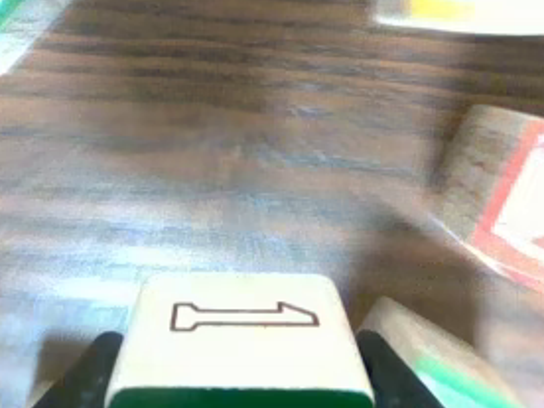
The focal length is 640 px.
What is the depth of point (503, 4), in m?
0.117
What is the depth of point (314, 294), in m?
0.098
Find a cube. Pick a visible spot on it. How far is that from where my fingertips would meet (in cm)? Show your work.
Where the fingertips would meet: pixel (221, 371), depth ≈ 9.5 cm
Cube: pixel (237, 401), depth ≈ 7.6 cm
Ahead = object depth - fingertip depth = 7.6 - 9.5 = -1.9 cm
Right of the fingertips ≈ 0.2 cm
Down from the fingertips ≈ -0.3 cm
Total distance = sqrt(ahead^2 + right^2 + down^2) = sqrt((-1.9)^2 + 0.2^2 + (-0.3)^2) = 1.9 cm
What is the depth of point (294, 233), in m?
0.154
